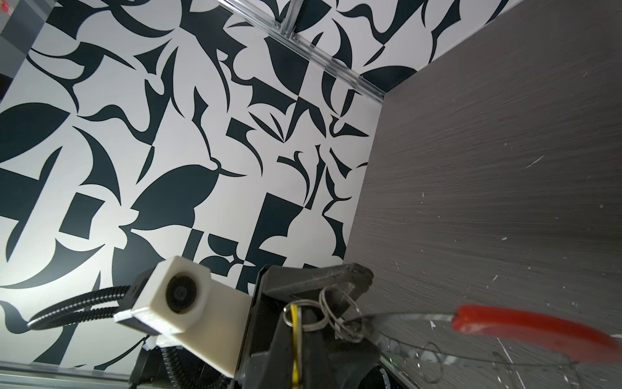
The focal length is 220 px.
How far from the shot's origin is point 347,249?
0.693 meters

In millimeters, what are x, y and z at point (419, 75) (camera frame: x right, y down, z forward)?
(366, -337, 646)

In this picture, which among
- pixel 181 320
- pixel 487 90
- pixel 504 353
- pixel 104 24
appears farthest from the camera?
pixel 104 24

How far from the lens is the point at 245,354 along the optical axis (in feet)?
0.457

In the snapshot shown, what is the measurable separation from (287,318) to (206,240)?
2.000ft

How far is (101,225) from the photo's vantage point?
55.3 centimetres

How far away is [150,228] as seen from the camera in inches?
23.15

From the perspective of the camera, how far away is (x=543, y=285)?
28.0 centimetres

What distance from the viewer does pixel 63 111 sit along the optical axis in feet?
1.772

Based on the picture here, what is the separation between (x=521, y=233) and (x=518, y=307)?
9.6 centimetres

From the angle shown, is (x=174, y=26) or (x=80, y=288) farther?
(x=174, y=26)

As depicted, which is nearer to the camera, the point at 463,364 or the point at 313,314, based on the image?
the point at 313,314

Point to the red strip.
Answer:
(525, 328)

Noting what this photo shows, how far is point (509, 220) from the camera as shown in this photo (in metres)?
0.334

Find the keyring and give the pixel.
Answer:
[339, 314]

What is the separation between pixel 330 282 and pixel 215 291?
0.082 meters

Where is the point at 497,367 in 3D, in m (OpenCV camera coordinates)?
(0.273, 0.215, 0.294)

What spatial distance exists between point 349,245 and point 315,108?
0.457 meters

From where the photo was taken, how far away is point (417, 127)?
0.584 metres
